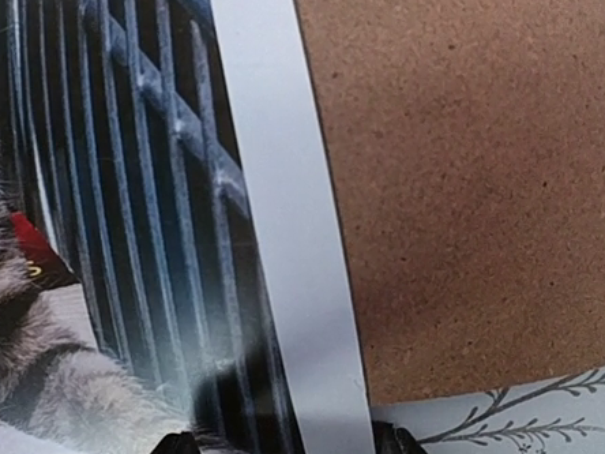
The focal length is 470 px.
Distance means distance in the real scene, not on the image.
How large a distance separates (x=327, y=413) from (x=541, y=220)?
5.6cm

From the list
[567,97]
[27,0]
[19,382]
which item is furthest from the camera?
[19,382]

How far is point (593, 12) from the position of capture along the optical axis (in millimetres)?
63

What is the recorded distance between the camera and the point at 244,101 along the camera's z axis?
0.081m

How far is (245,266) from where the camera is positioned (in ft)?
0.286

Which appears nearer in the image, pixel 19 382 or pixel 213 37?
pixel 213 37

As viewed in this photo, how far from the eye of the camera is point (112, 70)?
0.086 m

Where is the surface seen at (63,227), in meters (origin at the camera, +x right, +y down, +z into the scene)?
(-0.054, 0.000, 0.096)

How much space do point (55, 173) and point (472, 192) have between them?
0.286 feet

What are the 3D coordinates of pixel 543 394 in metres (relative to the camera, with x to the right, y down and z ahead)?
(0.050, 0.035, 0.084)

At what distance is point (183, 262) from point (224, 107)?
32 mm

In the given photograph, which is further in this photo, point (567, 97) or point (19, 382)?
point (19, 382)

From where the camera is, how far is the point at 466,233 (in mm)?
78

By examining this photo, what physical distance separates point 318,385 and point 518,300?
4.2 cm

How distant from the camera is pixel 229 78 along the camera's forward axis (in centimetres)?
8.1

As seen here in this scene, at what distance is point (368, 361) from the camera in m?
0.088

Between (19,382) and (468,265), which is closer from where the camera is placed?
(468,265)

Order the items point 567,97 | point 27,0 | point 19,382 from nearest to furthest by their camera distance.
point 567,97 → point 27,0 → point 19,382

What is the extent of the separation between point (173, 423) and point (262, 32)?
0.286 feet

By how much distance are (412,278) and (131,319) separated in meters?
0.060

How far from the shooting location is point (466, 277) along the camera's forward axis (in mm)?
80

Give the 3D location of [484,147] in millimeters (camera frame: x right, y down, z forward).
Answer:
(31, -13, 74)

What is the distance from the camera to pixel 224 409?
95 millimetres
